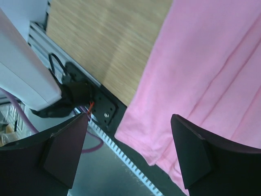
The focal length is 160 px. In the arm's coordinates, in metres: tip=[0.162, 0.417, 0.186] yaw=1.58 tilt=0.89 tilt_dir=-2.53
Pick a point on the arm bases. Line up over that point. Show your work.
Arm bases: at (69, 98)
Where the gripper would land: (181, 95)
Gap right in the image ~ -0.205 m
Gap up in the image ~ -0.015 m
Image right, in the arm's axes = (cos(yaw), sin(yaw)) = (cos(1.58), sin(1.58)) = (-0.009, 1.000)
Image up, in the arm's axes = (-sin(yaw), cos(yaw)) = (-1.000, -0.009)
Move = gap right * image right + gap up * image up = -0.205 * (-0.009, 1.000) + (-0.015) * (-1.000, -0.009) = (0.017, -0.205) m
Target = tip + move = (0.162, 0.417) + (0.017, -0.205) = (0.179, 0.212) m
Distance to move = sqrt(0.017**2 + (-0.205)**2) = 0.206 m
Lined up before the move (within 0.02 m)? 0.206 >= 0.02, so no
